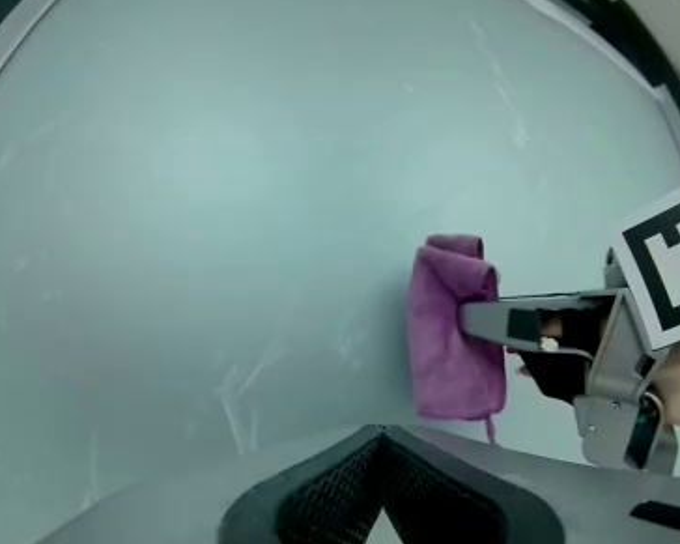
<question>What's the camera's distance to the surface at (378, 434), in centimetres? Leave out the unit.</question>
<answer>9.4</answer>
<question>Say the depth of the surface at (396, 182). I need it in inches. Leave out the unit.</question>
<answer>10.5</answer>
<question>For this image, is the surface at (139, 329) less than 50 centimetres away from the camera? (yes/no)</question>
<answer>yes</answer>
